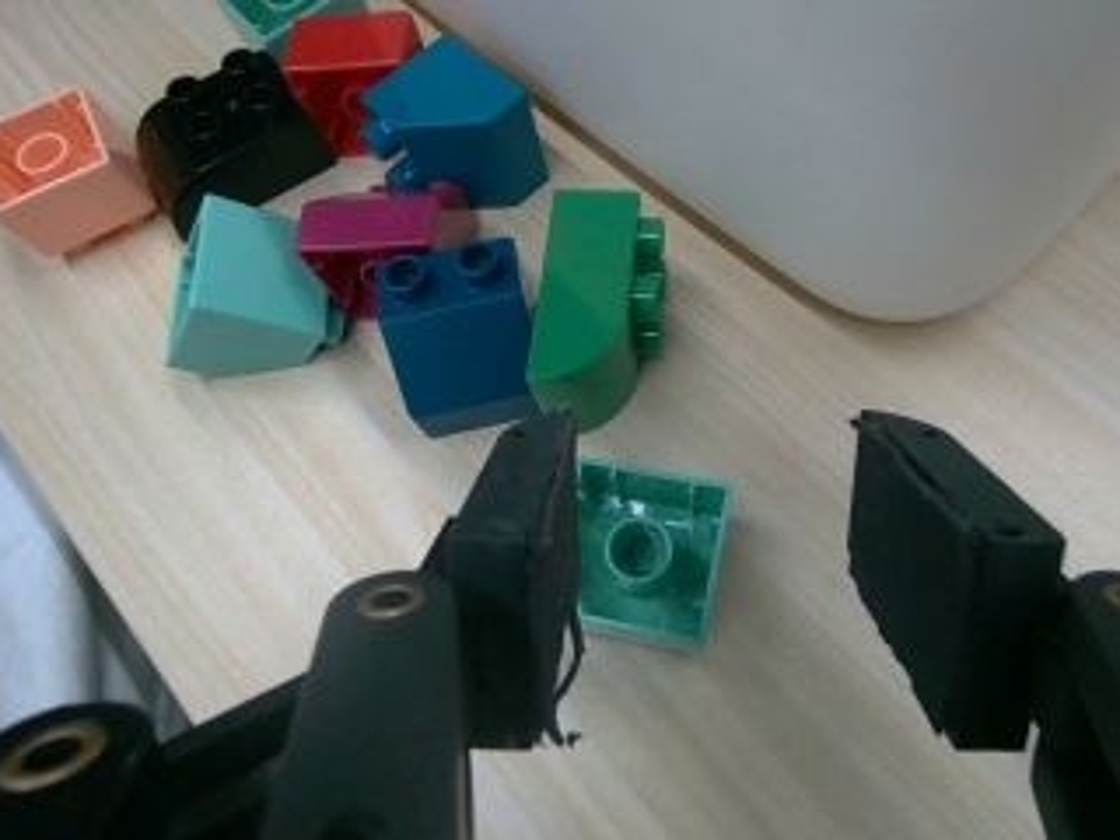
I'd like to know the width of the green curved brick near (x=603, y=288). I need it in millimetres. The green curved brick near (x=603, y=288): about 26 millimetres.
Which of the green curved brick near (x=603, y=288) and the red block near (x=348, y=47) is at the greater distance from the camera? The red block lies farther out.
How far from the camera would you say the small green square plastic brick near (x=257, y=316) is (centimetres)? Its depth is about 17.3 centimetres.
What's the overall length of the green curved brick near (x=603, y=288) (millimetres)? Looks like 54 millimetres.
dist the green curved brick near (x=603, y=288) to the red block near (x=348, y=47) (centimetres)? Approximately 10.0 centimetres.
